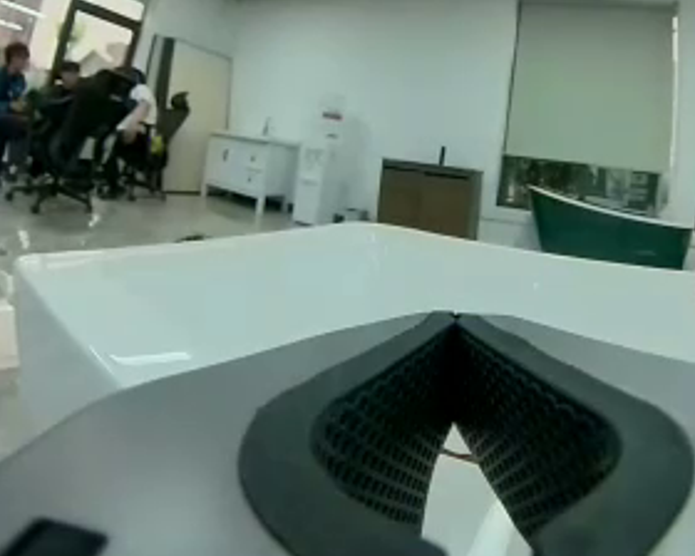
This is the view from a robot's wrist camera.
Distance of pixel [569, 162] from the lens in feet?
9.2 ft
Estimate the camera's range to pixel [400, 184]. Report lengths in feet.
9.6 ft
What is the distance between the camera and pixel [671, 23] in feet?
6.4 ft
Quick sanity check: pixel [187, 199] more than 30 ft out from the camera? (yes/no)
no
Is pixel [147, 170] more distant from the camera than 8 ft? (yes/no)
yes
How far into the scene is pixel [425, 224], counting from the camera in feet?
9.6 ft
